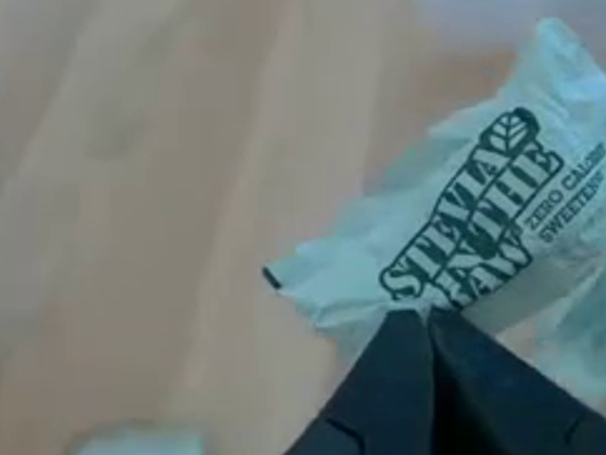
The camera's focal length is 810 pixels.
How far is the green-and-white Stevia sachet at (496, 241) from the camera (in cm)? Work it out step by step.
Physical size ~ 2.9 cm
Edge pixels: (413, 148), (549, 301)
Apparent size = sqrt((549 - 413)**2 + (301 - 148)**2) = 205 px
Distance from the camera = focal length * physical size / apparent size = 810 * 2.9 / 205 = 11.5 cm
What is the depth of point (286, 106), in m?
0.298
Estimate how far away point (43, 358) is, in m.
0.259
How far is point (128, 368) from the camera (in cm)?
24.9
